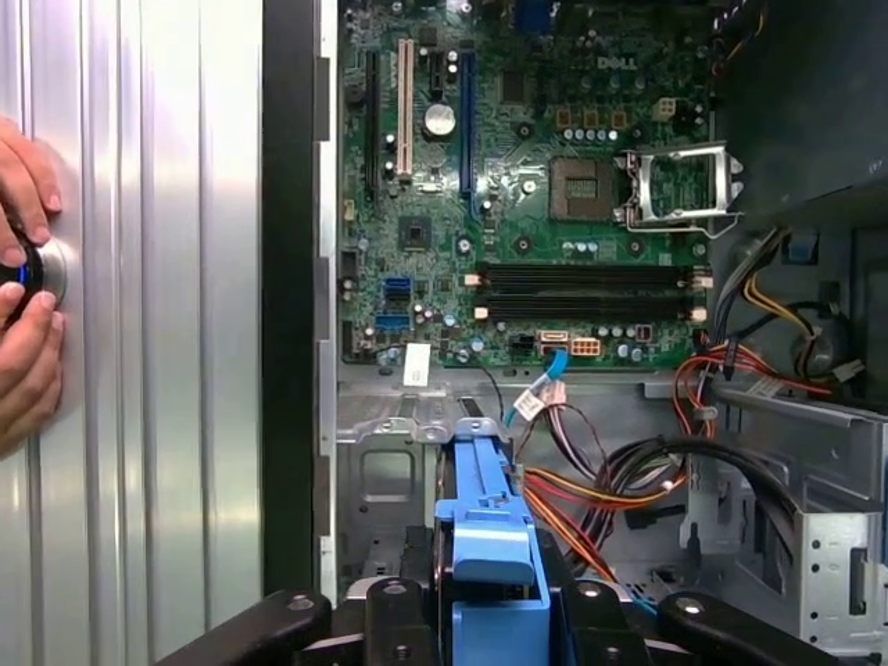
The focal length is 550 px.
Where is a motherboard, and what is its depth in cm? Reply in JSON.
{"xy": [491, 117], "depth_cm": 35.9}
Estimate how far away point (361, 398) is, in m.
0.341
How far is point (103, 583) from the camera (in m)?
0.378
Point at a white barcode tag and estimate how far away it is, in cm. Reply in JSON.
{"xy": [418, 354], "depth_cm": 30.6}
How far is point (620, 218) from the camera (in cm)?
36.3
